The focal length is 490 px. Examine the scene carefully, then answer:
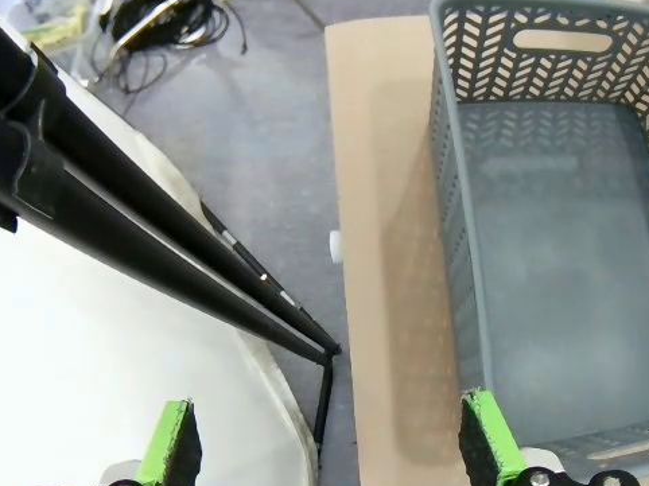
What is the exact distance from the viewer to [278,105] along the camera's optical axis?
1453 mm

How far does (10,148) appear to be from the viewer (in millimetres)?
135

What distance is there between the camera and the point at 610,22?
294 millimetres

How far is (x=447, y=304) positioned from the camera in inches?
13.99

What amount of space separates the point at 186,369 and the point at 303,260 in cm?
54.6

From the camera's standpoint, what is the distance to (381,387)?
342mm

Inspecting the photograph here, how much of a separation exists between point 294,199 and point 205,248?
1011 millimetres

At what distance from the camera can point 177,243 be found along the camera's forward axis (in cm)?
31.6

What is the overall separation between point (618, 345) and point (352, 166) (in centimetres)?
25.9

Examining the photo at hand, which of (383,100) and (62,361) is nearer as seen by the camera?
(383,100)

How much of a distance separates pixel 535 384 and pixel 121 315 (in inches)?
23.48

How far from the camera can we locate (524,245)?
0.36 m

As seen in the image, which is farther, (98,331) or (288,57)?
(288,57)

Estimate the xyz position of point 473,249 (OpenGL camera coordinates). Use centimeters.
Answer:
(7.5, -0.3, -24.1)

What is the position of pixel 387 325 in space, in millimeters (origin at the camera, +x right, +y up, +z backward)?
(46, -60, -355)

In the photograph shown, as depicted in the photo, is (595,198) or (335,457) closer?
(595,198)

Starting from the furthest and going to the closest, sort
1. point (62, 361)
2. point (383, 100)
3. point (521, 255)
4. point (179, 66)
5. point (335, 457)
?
point (179, 66), point (335, 457), point (62, 361), point (383, 100), point (521, 255)

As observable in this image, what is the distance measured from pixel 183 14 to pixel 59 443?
157.6 cm

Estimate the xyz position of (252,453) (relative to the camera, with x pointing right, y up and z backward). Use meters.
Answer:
(-0.143, -0.399, -0.874)

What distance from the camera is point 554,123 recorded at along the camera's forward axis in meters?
0.39

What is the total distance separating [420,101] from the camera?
0.41 m

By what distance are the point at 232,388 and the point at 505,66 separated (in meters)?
0.81

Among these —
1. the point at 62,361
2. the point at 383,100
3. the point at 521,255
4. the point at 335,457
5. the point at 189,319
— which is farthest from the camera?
the point at 335,457
